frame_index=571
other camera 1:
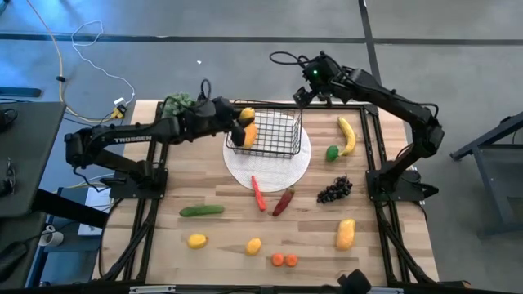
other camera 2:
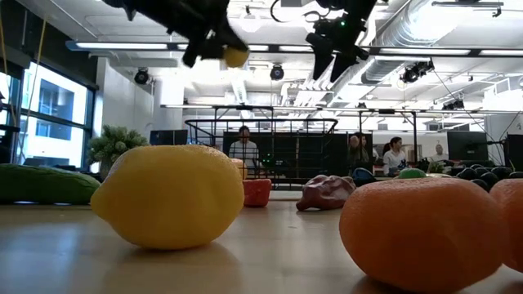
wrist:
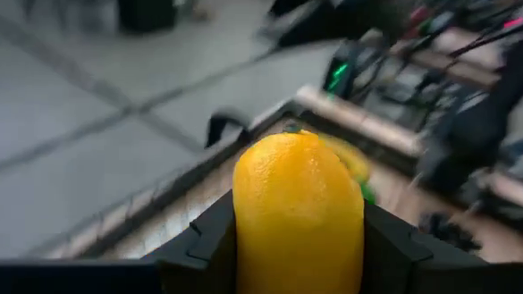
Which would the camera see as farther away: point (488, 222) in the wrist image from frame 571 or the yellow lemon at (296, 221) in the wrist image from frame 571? I'd go with point (488, 222) in the wrist image from frame 571.
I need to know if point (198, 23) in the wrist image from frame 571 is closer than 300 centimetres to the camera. No.
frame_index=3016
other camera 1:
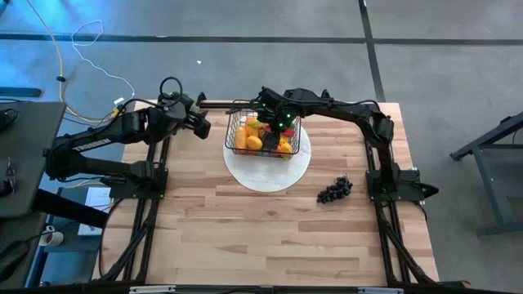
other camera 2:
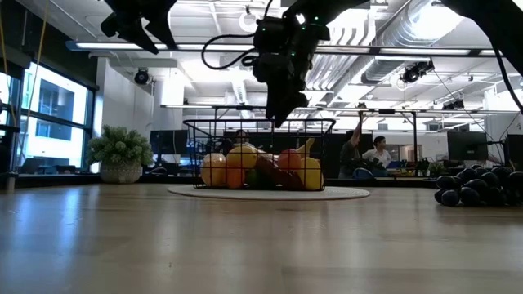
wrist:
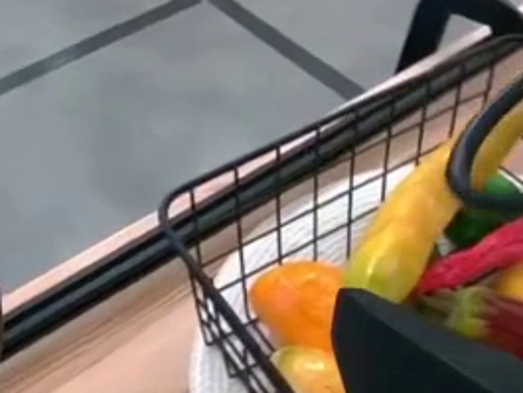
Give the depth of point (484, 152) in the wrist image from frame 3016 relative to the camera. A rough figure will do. 44 centimetres from the camera.
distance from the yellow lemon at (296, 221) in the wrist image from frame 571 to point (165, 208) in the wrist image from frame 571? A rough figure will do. About 38 centimetres.
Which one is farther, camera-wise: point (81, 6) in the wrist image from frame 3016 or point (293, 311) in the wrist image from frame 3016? It's point (81, 6) in the wrist image from frame 3016.
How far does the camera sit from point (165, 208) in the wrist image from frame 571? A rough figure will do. 42 centimetres.
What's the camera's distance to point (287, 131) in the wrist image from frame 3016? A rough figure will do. I'd estimate 183 centimetres.
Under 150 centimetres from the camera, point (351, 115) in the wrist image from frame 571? Yes.
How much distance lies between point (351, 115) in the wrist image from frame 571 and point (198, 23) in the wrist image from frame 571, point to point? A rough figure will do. Estimated: 364 centimetres.
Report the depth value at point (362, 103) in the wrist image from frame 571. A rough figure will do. I'd estimate 248 centimetres.
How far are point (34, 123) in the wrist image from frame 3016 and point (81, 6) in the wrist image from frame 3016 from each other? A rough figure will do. They're about 61 centimetres apart.
